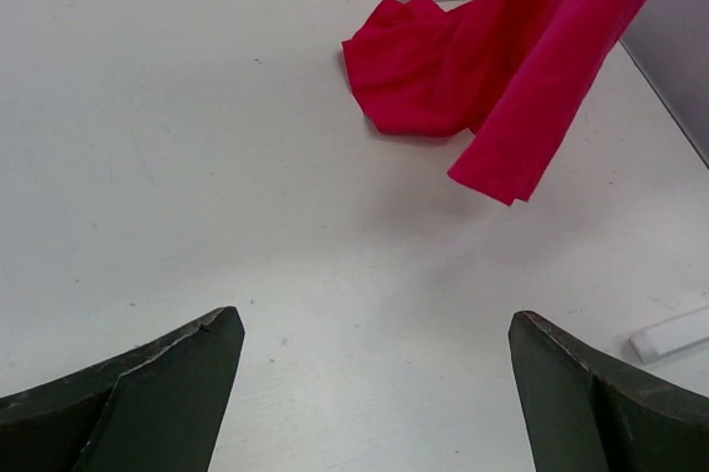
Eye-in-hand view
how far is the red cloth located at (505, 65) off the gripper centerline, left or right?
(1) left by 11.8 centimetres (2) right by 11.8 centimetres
(2)
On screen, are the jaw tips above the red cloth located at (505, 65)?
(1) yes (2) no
(2)
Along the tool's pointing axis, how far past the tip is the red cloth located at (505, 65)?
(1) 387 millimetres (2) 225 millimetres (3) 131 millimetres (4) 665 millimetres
(1)
